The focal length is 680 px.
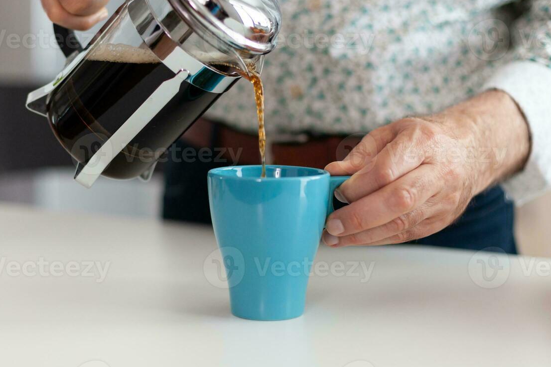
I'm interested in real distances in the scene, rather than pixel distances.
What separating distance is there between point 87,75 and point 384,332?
1.08ft

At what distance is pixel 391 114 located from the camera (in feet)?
2.94

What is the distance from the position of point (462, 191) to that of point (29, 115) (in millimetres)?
1605

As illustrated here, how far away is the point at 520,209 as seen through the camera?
232cm

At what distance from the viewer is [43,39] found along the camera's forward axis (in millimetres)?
2725

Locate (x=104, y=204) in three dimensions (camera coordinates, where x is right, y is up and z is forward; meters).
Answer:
(-0.73, -0.09, 2.89)

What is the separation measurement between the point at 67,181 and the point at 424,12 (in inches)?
89.9

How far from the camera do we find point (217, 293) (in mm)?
625

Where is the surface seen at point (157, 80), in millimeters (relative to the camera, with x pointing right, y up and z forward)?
(-96, 84, 551)

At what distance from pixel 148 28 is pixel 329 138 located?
40 centimetres

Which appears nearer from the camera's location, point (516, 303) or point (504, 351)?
point (504, 351)

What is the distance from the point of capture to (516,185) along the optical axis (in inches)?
32.6

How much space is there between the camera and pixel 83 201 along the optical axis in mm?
2891

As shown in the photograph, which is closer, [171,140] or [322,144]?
[171,140]

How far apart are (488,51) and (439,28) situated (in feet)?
0.30

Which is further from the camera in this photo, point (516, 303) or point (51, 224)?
point (51, 224)

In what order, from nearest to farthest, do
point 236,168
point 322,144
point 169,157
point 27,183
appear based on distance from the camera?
point 236,168, point 322,144, point 169,157, point 27,183

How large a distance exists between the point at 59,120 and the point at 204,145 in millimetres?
373

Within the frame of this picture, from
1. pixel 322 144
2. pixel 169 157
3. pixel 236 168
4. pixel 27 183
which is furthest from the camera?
pixel 27 183

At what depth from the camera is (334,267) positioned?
0.72 metres

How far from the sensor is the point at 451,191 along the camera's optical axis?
62 centimetres

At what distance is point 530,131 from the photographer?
29.5 inches

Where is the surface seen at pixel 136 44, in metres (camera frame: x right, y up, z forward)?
(-0.11, 0.11, 0.56)
